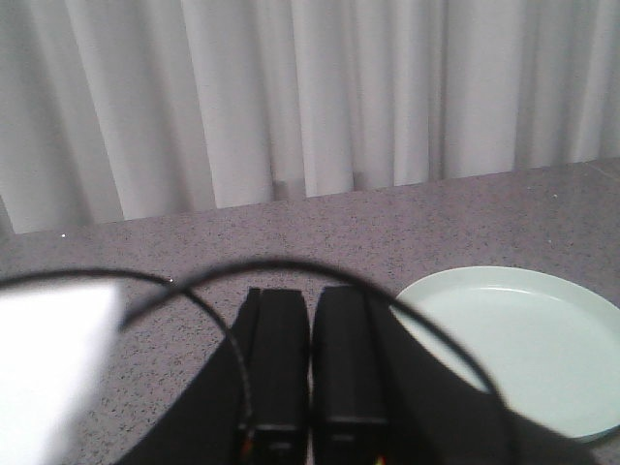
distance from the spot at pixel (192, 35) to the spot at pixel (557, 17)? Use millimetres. It's about 482 millimetres.
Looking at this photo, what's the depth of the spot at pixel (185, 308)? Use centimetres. The spot at pixel (185, 308) sits about 46.7 centimetres away.
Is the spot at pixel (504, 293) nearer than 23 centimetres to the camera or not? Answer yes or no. no
